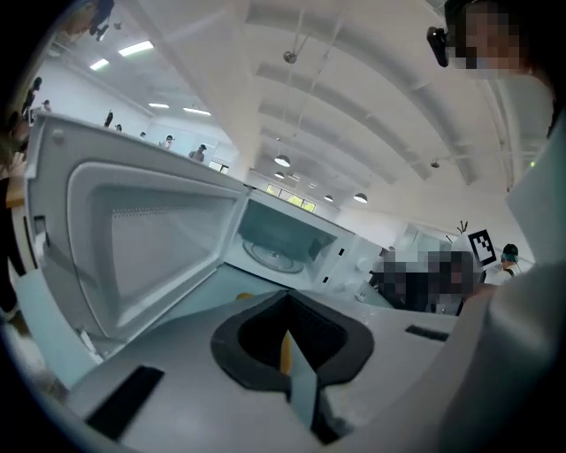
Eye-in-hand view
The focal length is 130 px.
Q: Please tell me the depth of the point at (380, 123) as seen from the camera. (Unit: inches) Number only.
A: 95.7
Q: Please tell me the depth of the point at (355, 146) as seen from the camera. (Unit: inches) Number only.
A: 143.9
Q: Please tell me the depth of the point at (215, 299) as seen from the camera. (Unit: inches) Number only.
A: 10.1
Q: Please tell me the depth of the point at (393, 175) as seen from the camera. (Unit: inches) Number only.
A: 154.4
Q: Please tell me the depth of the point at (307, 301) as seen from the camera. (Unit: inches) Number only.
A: 3.4
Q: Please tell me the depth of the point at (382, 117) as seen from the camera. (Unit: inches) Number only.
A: 87.2
